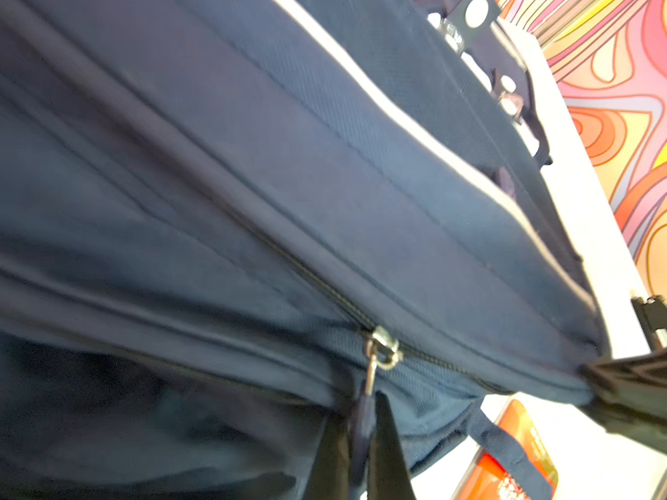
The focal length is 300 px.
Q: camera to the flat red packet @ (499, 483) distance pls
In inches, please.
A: approx. 9.0 in
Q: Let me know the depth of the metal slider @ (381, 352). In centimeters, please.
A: approx. 8.6 cm
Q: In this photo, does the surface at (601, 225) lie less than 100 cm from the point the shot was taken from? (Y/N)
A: Y
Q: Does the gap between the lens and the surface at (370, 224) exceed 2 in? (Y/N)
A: Y
